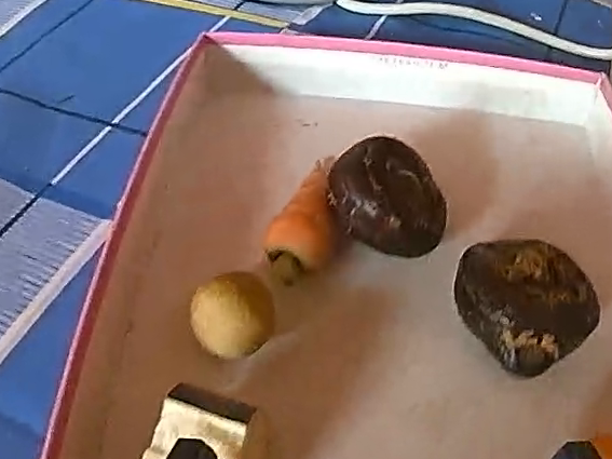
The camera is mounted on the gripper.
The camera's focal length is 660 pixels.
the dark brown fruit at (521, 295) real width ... 0.045 m
